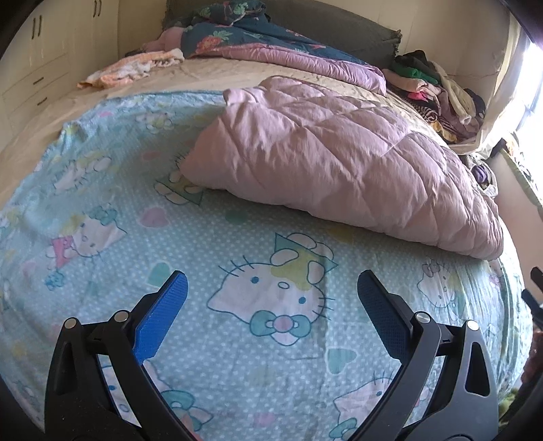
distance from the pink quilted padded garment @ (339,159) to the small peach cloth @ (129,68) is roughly 951 millimeters
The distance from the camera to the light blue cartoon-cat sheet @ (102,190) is 209 millimeters.
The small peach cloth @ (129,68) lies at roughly 559 millimeters from the camera.
